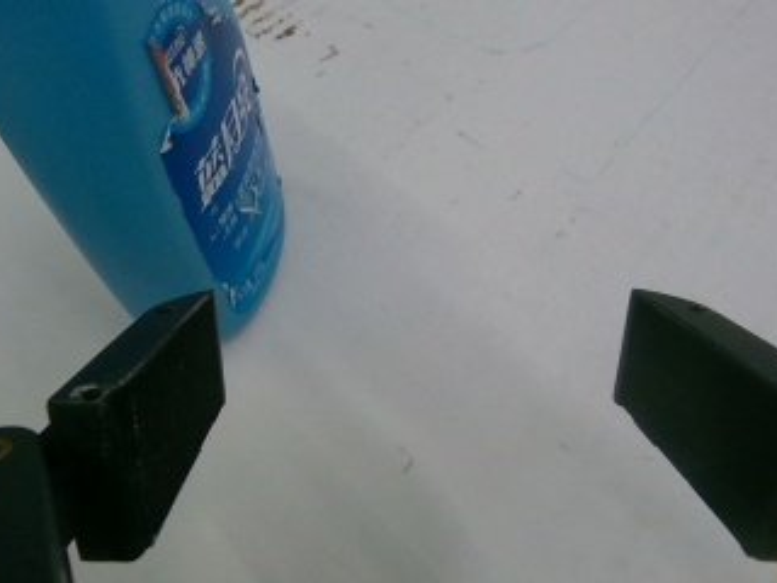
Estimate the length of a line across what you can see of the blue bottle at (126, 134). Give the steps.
Physical span ≈ 6.8 cm
Edges: (39, 191), (247, 57)
Apparent span = √((247 - 39)² + (191 - 57)²) = 247 px
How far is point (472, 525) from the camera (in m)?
0.163
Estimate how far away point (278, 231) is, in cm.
20.2
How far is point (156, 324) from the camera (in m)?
0.085
